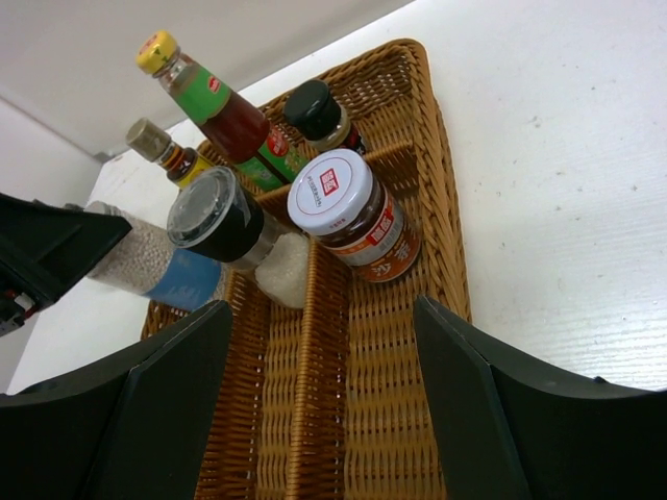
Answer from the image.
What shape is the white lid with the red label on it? Round and flat
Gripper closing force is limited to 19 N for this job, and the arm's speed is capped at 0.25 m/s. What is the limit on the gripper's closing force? 19 N
Report the depth value at the point at (641, 422). In meters, please. Digits only. 0.042
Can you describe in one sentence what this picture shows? A gripper reaches over a divided wicker basket on a white surface, with several bottles and jars of condiments or seasonings grouped toward the basket's far end.
How far is the point at (474, 253) from where the picture was taken in meters? Digits only. 0.302
distance camera the red-white-capped jar seen at (345, 214)
In meters, please. Digits only. 0.252
What's the camera's distance to the point at (205, 285) in meters? Digits only. 0.361
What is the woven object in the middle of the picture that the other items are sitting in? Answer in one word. Basket
